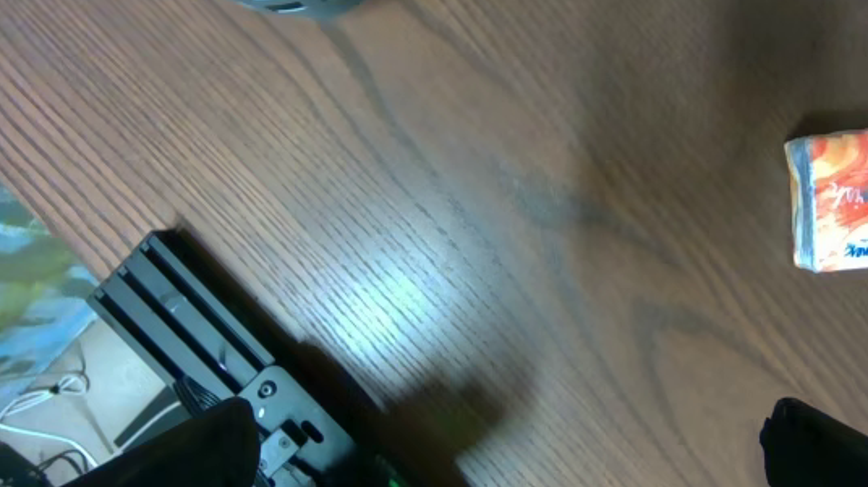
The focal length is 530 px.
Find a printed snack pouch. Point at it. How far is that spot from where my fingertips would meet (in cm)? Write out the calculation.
Where the fingertips would meet: pixel (501, 431), depth: about 9.5 cm
Printed snack pouch: pixel (846, 165), depth: about 26.9 cm
Ahead = object depth - fingertip depth = 26.9 - 9.5 = 17.4 cm
Right of the fingertips: about 17.6 cm
Down from the fingertips: about -7.5 cm
Distance = sqrt(ahead^2 + right^2 + down^2) = sqrt(17.4^2 + 17.6^2 + (-7.5)^2) = 25.9 cm
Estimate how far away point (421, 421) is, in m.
0.324
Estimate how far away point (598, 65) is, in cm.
30.3
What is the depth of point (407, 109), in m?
0.311
